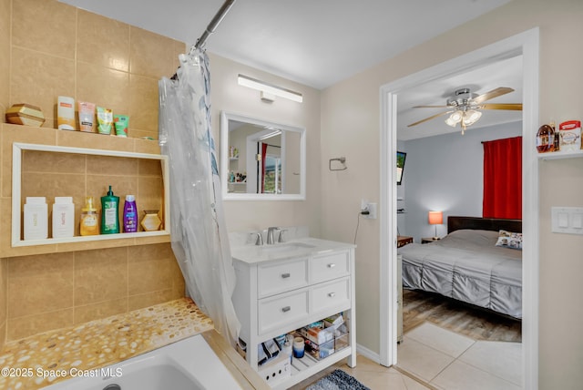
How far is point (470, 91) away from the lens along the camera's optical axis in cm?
271

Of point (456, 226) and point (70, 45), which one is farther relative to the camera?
point (456, 226)

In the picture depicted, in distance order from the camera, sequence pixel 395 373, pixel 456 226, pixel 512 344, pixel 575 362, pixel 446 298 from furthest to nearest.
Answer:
1. pixel 456 226
2. pixel 446 298
3. pixel 512 344
4. pixel 395 373
5. pixel 575 362

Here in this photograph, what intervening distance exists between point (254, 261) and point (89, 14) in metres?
1.62

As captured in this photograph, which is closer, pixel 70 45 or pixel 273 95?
pixel 70 45

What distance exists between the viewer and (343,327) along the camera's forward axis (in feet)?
6.69

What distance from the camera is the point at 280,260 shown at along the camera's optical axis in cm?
165

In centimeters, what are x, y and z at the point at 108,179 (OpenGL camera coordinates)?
(-99, 9, -146)

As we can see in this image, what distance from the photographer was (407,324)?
2686mm

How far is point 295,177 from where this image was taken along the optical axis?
2.39 metres

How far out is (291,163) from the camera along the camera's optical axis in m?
2.37

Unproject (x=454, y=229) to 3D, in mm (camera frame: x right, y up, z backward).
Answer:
(2773, -583, -4578)

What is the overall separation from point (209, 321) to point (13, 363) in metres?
0.73

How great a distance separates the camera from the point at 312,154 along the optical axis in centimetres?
253

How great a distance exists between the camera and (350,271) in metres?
2.04

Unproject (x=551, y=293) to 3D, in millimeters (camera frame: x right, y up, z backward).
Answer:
(1266, -481, -1307)

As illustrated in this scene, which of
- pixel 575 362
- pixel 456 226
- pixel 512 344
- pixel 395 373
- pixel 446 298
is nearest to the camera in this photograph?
pixel 575 362

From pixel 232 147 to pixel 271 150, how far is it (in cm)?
35

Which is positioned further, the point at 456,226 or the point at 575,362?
the point at 456,226

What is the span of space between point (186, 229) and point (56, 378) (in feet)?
2.35

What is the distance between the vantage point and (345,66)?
2.14 m

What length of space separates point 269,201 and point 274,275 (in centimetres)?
73

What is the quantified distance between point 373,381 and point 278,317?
860 mm
